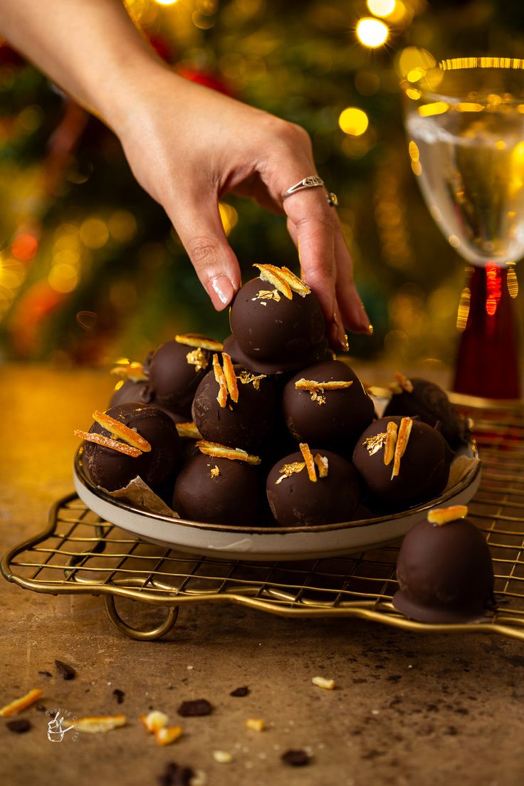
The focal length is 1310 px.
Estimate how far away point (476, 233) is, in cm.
85.0
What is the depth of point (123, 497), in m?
0.602
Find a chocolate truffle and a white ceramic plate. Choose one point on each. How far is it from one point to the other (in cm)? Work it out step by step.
Chocolate truffle: pixel (445, 571), depth ≈ 53.5 cm
White ceramic plate: pixel (268, 537), depth ≈ 56.7 cm
Difference across the image ≈ 7.2 cm
Depth difference = 56.7 - 53.5 = 3.2 cm
Total distance = √(difference across the image² + depth difference²) = √(7.2² + 3.2²) = 7.9 cm
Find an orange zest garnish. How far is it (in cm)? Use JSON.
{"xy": [108, 443], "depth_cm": 59.7}
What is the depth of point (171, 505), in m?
0.616
